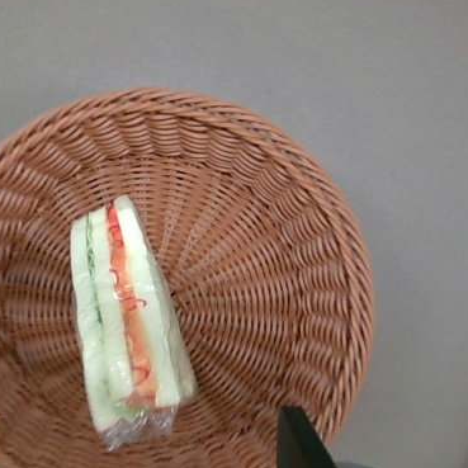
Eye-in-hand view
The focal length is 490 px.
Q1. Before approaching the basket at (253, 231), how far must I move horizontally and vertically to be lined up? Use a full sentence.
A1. The offset is 7.1 centimetres to the right and 3.8 centimetres up.

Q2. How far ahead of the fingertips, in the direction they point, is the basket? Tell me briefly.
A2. 20.0 centimetres ahead.

